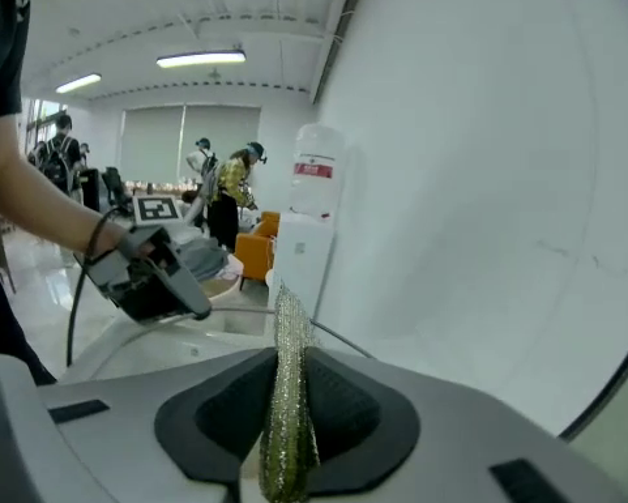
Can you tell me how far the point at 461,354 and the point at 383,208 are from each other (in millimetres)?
465

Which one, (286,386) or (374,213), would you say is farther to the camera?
(374,213)

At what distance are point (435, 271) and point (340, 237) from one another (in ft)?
2.237

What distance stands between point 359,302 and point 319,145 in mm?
760

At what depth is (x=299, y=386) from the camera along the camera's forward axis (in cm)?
9.3

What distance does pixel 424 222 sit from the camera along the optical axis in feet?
1.338

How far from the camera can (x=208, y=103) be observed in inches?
124.96

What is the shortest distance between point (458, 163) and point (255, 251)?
5.182ft

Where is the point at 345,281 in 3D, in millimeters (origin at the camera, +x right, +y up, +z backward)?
(136, -129, -847)

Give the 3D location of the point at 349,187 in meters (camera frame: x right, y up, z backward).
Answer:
(0.183, 0.326, -0.986)

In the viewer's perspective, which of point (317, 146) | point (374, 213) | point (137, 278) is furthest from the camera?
point (317, 146)

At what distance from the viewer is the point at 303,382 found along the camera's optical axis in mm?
94

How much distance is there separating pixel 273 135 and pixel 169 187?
2.604 m

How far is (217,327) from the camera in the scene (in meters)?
1.098

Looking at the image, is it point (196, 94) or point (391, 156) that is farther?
point (196, 94)

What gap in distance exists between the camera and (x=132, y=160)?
3.297 meters

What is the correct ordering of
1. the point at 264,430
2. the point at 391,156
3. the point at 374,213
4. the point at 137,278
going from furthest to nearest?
1. the point at 374,213
2. the point at 391,156
3. the point at 137,278
4. the point at 264,430

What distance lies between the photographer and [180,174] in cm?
360.3

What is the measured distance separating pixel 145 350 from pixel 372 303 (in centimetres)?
56.0

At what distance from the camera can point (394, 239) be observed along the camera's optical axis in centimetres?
52.1

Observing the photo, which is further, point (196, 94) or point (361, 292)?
point (196, 94)

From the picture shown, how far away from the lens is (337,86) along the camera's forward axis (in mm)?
1642

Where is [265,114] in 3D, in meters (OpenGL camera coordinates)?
(-0.905, 2.741, -3.391)
